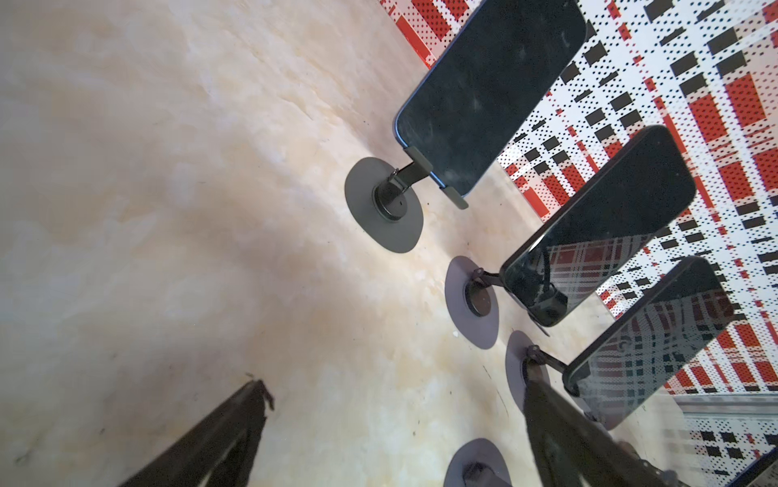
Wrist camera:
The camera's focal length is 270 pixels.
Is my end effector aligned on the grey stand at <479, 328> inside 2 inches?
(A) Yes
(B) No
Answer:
B
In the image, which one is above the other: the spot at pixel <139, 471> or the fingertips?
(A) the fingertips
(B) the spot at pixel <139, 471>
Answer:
A
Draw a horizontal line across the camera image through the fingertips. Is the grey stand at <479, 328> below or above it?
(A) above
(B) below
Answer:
A
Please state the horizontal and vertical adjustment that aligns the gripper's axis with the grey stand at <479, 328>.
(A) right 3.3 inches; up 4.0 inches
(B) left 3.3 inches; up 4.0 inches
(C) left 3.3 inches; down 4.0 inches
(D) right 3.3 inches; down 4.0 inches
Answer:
D
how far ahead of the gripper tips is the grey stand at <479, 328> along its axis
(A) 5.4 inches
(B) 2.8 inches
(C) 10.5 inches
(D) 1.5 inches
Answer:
A
